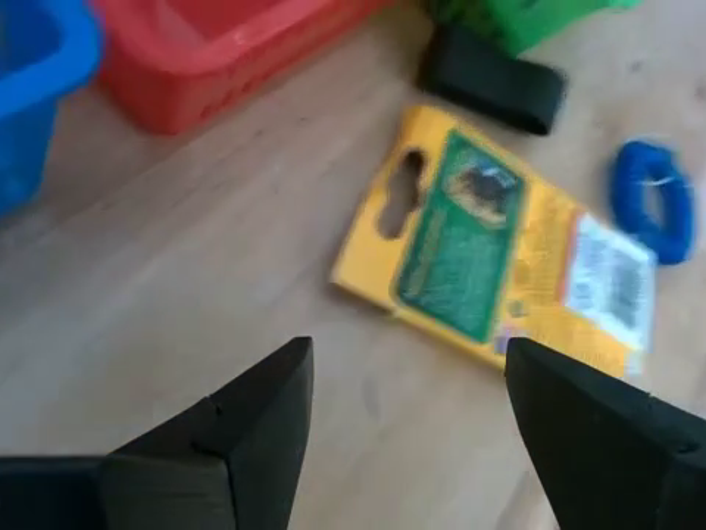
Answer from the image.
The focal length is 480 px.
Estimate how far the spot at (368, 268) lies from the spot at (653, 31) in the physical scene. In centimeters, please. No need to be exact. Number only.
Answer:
22
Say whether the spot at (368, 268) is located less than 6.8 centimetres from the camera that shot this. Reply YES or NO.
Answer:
NO
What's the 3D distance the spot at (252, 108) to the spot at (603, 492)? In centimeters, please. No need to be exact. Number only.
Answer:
12
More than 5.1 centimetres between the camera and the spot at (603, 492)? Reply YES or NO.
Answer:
YES
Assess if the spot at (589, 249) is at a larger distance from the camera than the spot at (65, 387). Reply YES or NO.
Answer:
YES
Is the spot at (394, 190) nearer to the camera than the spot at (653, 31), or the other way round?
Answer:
spot at (394, 190)
